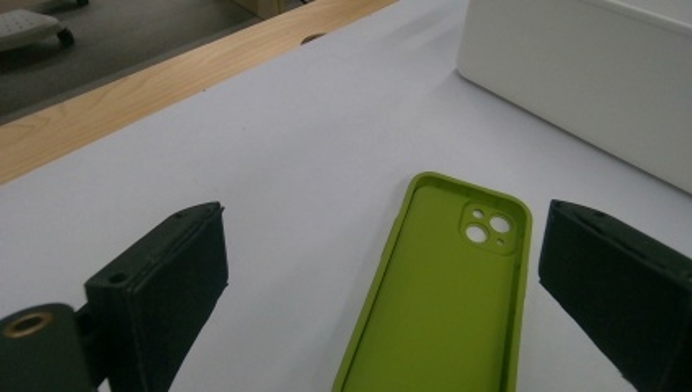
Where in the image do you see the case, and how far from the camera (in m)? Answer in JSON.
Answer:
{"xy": [441, 301], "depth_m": 0.188}

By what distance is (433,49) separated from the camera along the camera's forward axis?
0.342m

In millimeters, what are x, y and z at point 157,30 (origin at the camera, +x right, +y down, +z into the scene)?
(-810, -710, 1506)

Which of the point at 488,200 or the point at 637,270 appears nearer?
the point at 637,270

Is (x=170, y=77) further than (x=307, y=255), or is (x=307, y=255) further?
(x=170, y=77)

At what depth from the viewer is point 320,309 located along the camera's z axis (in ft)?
0.610

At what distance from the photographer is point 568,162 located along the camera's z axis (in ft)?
0.839

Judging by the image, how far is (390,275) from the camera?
196 mm

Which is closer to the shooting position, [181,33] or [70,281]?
[70,281]

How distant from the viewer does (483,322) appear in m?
0.182

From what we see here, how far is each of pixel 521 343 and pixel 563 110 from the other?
0.177 meters

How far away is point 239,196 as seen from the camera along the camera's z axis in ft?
0.751

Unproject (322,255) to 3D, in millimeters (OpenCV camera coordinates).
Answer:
(-14, 34, 205)

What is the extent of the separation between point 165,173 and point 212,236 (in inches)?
6.96

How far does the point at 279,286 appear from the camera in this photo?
0.193 m

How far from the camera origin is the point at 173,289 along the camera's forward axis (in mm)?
71

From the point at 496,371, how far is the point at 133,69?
1.571 meters

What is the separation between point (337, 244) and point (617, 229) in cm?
14.9
